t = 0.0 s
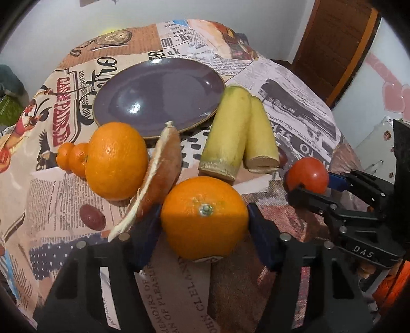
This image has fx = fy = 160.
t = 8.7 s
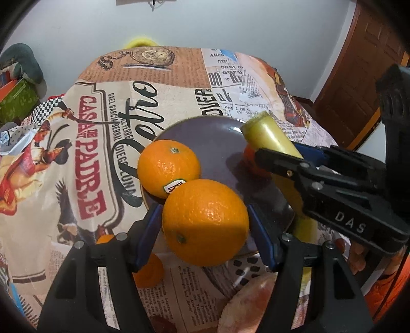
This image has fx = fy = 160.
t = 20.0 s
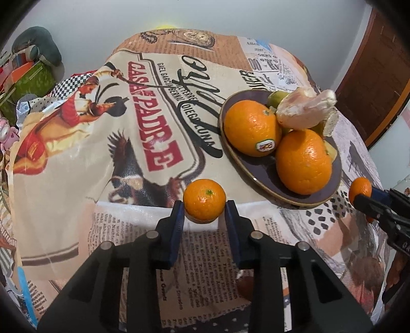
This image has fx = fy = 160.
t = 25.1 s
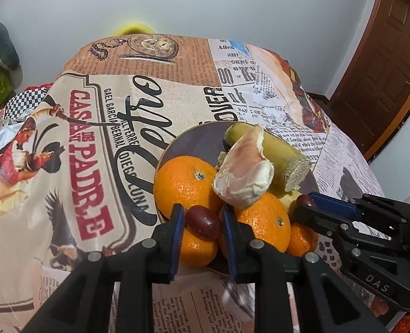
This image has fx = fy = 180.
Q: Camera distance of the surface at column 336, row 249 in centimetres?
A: 9.1 centimetres.
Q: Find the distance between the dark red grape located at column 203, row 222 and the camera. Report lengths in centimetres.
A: Its depth is about 11.8 centimetres.
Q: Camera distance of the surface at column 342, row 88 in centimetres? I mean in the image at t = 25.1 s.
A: Around 149.5 centimetres.
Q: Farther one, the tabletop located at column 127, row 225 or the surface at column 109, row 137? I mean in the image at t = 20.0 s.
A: That's the surface at column 109, row 137.
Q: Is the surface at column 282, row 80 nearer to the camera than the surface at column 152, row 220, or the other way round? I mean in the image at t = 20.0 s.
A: Pretty sure it's the surface at column 152, row 220.
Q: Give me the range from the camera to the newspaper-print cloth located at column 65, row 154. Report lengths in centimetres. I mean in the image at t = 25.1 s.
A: I'd estimate 16.9 centimetres.
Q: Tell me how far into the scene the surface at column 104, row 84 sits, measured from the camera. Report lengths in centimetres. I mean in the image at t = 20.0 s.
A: 17.6 centimetres, roughly.
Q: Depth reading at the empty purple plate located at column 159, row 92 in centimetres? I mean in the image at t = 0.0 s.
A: Maybe 21.0 centimetres.
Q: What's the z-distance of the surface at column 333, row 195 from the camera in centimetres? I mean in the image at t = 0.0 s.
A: 15.9 centimetres from the camera.
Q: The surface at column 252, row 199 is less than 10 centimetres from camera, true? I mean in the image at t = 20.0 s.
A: No.
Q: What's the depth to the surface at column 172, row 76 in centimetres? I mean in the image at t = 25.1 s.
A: 33.6 centimetres.
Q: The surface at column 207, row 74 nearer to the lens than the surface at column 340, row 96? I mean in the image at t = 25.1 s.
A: Yes.
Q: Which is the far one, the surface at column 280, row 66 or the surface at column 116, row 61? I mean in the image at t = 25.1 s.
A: The surface at column 280, row 66, I'd say.
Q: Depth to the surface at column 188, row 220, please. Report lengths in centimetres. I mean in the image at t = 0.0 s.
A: 8.8 centimetres, roughly.
